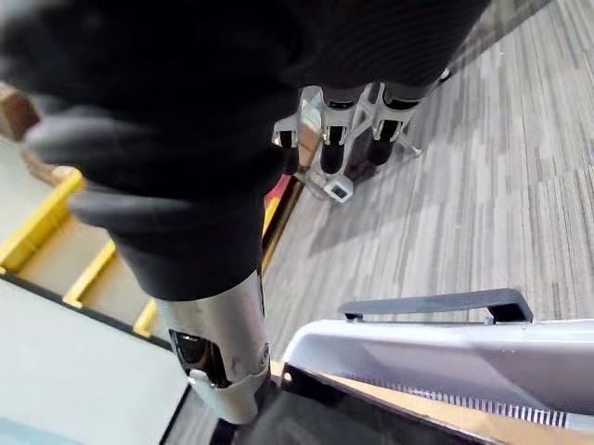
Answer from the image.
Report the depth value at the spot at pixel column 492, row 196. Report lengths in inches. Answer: 33.6
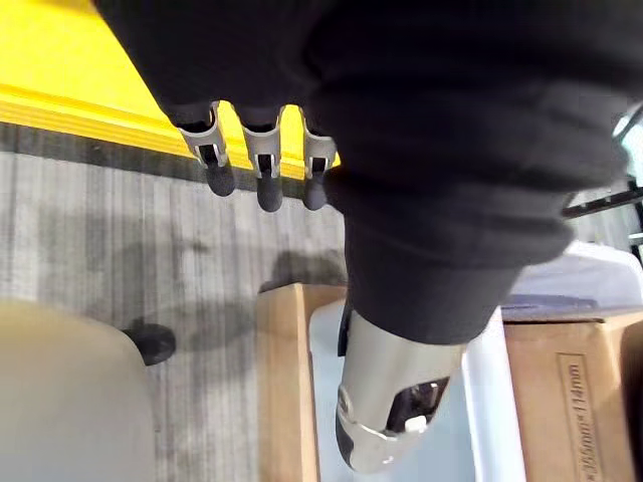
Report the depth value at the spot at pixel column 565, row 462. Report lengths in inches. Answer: 8.0
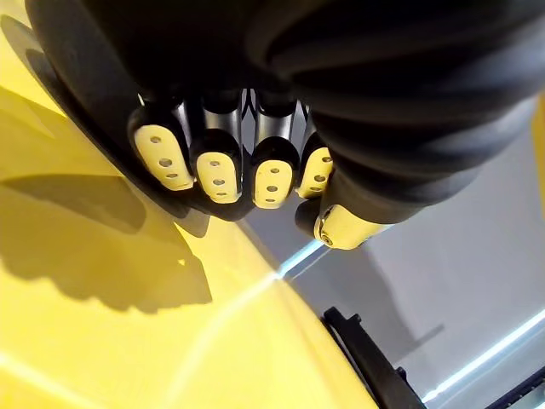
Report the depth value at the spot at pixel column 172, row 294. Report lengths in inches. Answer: 4.0
